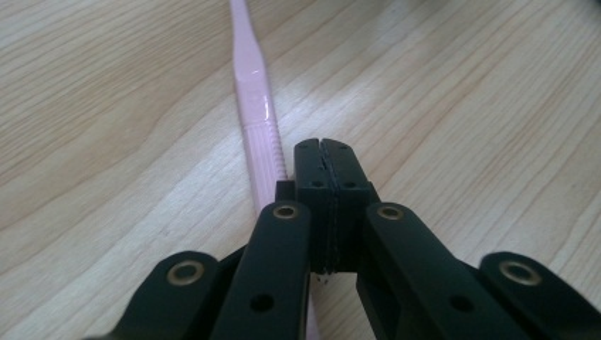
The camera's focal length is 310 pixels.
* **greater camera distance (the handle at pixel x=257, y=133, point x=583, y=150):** point x=583, y=150
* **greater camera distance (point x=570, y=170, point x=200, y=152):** point x=570, y=170
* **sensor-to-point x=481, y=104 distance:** 0.133 m
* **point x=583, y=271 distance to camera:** 0.121 m
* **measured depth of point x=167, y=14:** 0.122 m
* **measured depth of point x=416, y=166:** 0.122 m
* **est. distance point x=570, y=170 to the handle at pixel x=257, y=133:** 0.134 m
